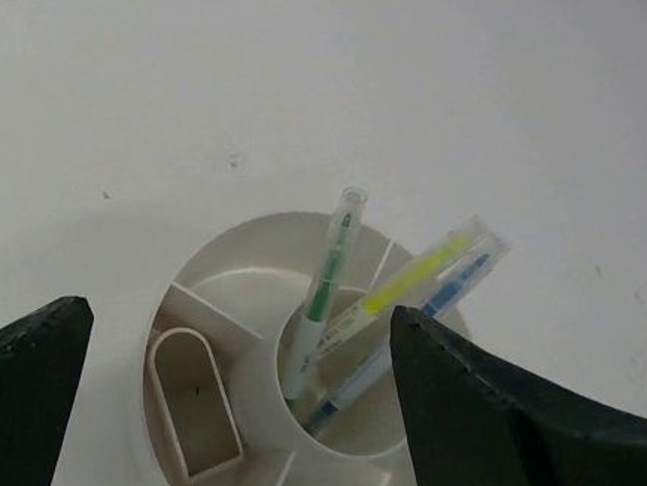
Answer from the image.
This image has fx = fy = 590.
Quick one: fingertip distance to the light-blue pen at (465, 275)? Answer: 4 inches
